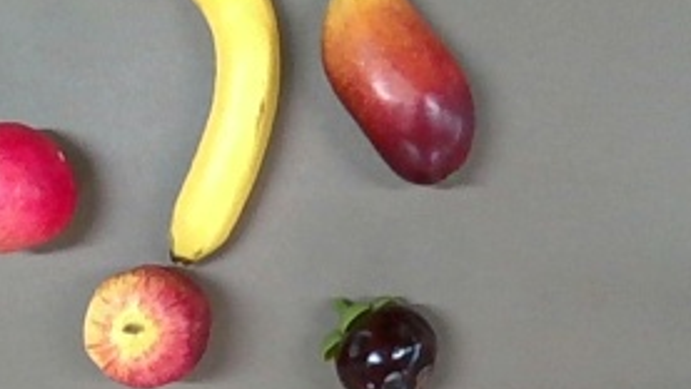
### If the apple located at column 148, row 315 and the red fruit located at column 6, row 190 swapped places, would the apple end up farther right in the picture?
no

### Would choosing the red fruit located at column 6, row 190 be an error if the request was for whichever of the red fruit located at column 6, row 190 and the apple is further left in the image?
no

